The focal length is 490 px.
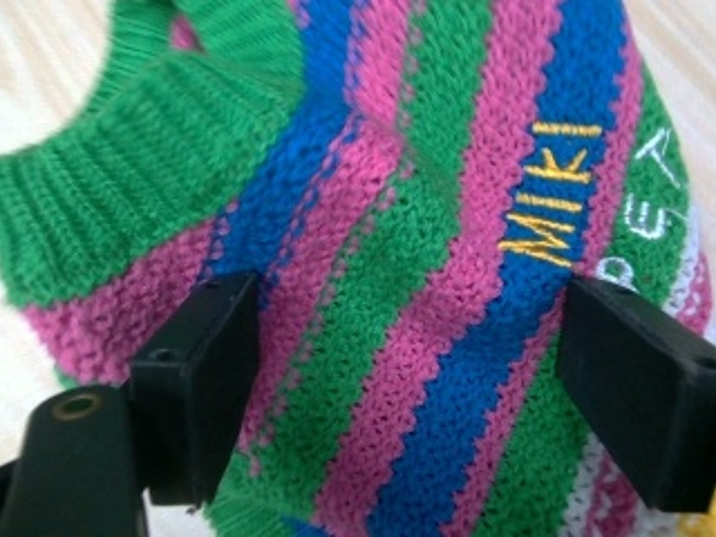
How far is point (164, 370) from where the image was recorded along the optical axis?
6.0 cm

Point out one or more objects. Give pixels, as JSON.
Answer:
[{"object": "knit", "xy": [415, 224]}]

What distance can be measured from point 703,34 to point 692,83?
0.045ft

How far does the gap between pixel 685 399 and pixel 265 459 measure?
6.7 centimetres

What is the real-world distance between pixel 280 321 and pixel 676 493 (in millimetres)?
66

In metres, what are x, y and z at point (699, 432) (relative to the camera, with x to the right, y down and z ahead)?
(0.043, 0.021, 0.061)

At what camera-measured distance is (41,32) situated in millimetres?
136

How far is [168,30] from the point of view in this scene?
115 millimetres

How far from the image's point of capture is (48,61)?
0.135 metres

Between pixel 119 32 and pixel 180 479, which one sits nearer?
pixel 180 479

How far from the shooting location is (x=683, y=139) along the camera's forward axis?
4.76 inches

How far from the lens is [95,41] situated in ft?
0.442

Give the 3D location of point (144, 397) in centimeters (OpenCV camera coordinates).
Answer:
(-2.7, 1.6, 6.2)

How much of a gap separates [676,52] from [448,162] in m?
0.077

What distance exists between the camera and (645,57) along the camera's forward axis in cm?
12.4

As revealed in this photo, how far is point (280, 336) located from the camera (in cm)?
9.1
